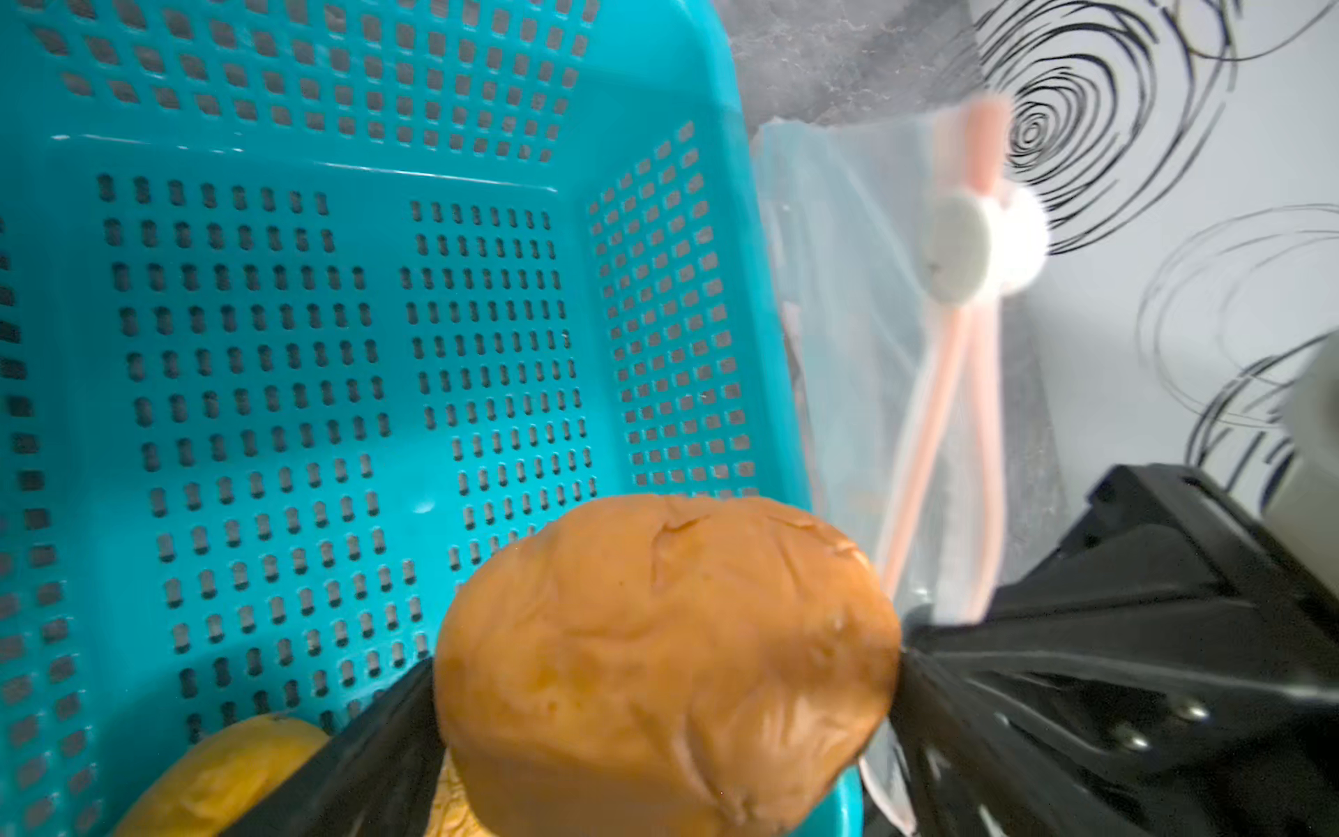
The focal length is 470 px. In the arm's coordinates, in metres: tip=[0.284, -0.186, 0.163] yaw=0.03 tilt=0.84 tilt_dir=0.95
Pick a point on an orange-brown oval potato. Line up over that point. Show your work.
Orange-brown oval potato: at (667, 649)
Going straight down, the gripper lands at: (666, 687)
Offset right in the image ≈ -0.014 m
Offset up in the image ≈ 0.012 m
Image right, in the arm's axes = (cos(yaw), sin(yaw)) = (cos(0.03), sin(0.03)) = (1.000, 0.030)
Image up, in the arm's axes = (-sin(yaw), cos(yaw)) = (-0.030, 1.000)
Move = offset right × image right + offset up × image up = -0.014 × (1.000, 0.030) + 0.012 × (-0.030, 1.000) = (-0.014, 0.012) m
New position = tip + move = (0.284, -0.186) + (-0.014, 0.012) = (0.270, -0.174) m
Length of the move = √((-0.014)² + 0.012²) = 0.018 m
Lined up already (within 0.02 m)? 0.018 < 0.02, so yes
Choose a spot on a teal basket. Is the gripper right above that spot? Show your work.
Teal basket: at (388, 312)
Going straight down, the gripper lands at: (666, 687)
Offset right in the image ≈ -0.049 m
Offset up in the image ≈ 0.114 m
Image right, in the arm's axes = (cos(yaw), sin(yaw)) = (cos(0.03), sin(0.03)) = (1.000, 0.030)
Image up, in the arm's axes = (-sin(yaw), cos(yaw)) = (-0.030, 1.000)
Move = offset right × image right + offset up × image up = -0.049 × (1.000, 0.030) + 0.114 × (-0.030, 1.000) = (-0.052, 0.113) m
New position = tip + move = (0.284, -0.186) + (-0.052, 0.113) = (0.232, -0.073) m
Length of the move = √((-0.052)² + 0.113²) = 0.124 m
Lined up (within 0.02 m)? 0.124 ≥ 0.02, so no
